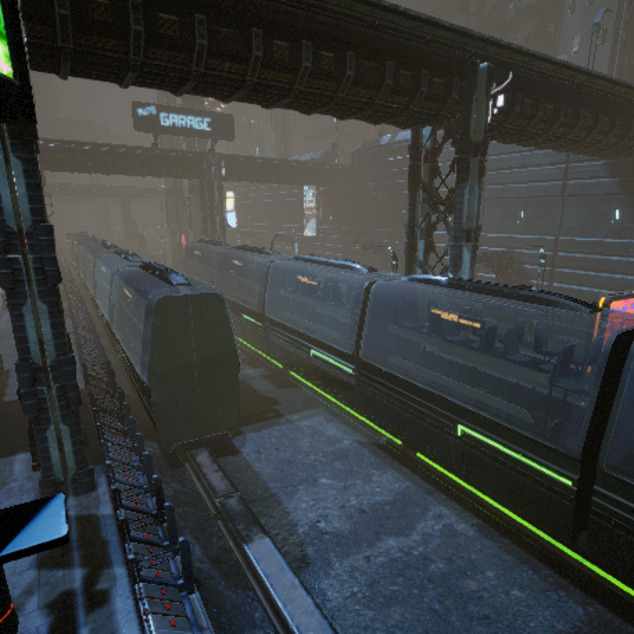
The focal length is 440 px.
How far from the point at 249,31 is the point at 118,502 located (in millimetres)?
11162

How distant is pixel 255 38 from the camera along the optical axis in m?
11.2

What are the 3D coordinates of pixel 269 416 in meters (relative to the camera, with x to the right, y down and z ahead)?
(-1.93, 4.23, 18.42)

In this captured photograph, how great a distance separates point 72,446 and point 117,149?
104 feet

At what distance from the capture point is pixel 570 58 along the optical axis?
3736cm

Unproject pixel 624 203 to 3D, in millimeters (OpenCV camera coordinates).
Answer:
(16582, -6047, 23327)

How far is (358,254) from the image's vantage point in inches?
1782

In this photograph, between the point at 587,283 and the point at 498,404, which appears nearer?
the point at 498,404

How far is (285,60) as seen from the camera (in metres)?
11.8

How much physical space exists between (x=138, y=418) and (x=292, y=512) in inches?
327

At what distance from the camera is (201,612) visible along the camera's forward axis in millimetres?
7812

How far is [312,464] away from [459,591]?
6.43 meters

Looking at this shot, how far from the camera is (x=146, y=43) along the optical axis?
10475 millimetres

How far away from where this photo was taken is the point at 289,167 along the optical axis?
43852 millimetres

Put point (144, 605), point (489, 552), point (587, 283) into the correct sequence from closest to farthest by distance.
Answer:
point (144, 605), point (489, 552), point (587, 283)

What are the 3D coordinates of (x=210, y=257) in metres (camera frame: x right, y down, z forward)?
(-7.37, -4.04, 31.96)

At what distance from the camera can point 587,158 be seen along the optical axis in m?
24.7

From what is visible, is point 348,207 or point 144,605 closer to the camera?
point 144,605

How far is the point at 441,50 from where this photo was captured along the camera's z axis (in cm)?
1371

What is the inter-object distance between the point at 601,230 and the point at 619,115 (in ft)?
23.4

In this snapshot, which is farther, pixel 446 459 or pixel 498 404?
pixel 446 459

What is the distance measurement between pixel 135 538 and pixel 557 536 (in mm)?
9142

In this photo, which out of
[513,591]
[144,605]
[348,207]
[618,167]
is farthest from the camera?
[348,207]
